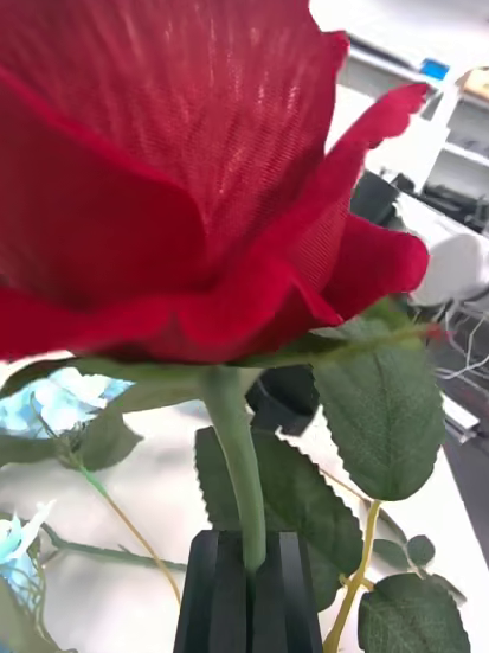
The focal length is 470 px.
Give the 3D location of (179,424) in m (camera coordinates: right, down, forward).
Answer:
(-0.085, 0.129, 0.615)

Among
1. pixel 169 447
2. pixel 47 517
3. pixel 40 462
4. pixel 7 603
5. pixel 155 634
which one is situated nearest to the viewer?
pixel 7 603

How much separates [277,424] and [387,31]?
562.0 cm

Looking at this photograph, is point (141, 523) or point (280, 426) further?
point (141, 523)

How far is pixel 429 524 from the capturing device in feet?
1.994

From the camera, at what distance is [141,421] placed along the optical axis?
0.598m

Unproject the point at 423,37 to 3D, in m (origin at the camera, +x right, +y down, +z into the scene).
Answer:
(1.882, -3.049, 4.716)

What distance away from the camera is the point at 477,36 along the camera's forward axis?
4596 mm

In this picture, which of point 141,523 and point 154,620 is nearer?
point 154,620

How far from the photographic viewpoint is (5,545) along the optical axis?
0.299 meters

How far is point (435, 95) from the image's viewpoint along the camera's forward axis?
15.724 feet

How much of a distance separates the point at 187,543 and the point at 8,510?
0.560 feet

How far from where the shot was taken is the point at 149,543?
1.487 ft

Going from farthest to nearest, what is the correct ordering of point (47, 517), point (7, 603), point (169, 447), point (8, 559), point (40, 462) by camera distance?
point (169, 447), point (40, 462), point (47, 517), point (8, 559), point (7, 603)

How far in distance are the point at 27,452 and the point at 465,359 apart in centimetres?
346.7

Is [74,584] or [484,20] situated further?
[484,20]

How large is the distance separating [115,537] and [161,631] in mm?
95

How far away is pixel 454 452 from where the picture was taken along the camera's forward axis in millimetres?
2291

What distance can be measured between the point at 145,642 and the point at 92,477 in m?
0.168

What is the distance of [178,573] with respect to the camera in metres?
0.434

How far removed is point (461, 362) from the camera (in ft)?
10.899

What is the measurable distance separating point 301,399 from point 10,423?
27.6 cm

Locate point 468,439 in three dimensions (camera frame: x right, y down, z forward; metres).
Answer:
(1.179, 0.593, 2.432)
